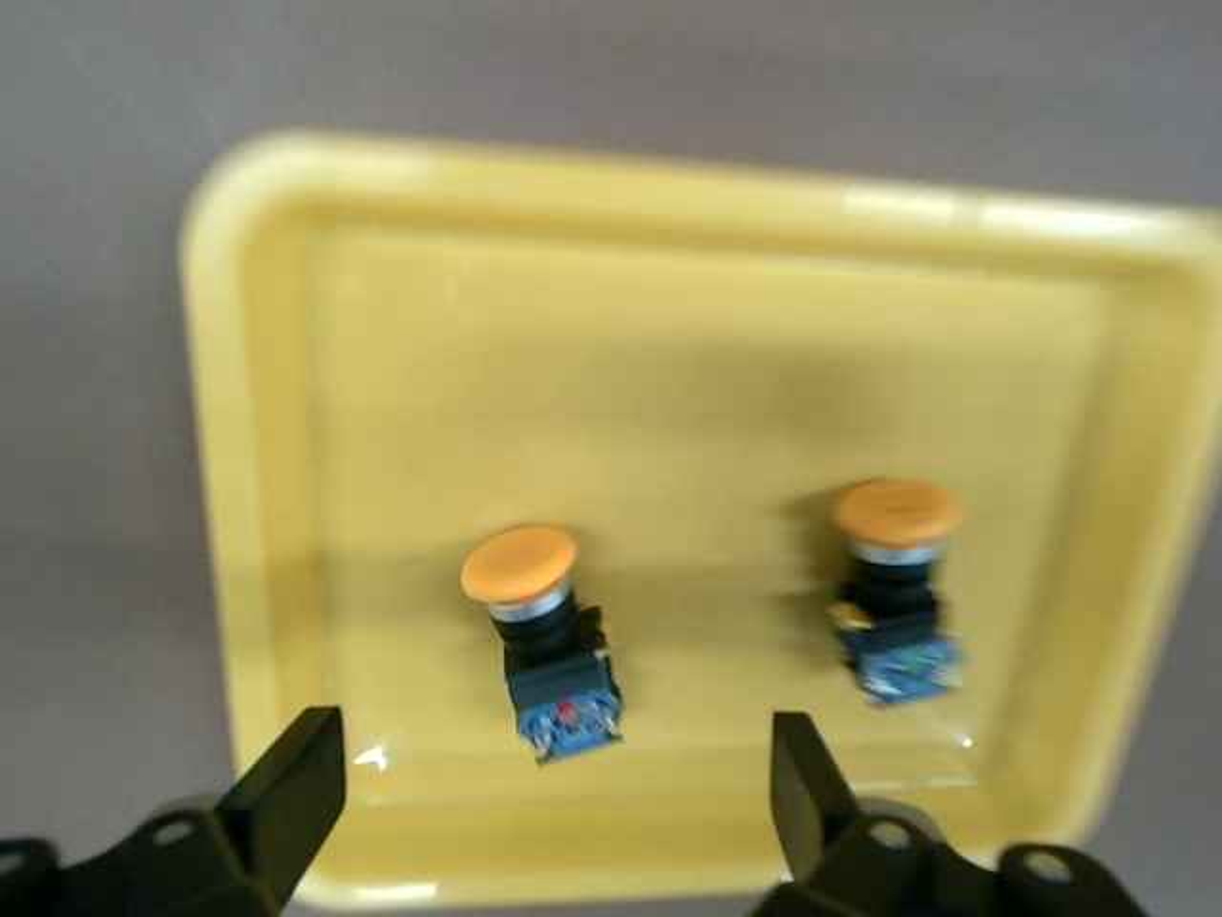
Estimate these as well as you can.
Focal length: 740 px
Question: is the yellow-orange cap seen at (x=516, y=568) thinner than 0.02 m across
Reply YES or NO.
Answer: NO

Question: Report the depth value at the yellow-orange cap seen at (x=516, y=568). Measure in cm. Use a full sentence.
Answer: Seen from the camera, the yellow-orange cap seen at (x=516, y=568) lies at a depth of 24.2 cm.

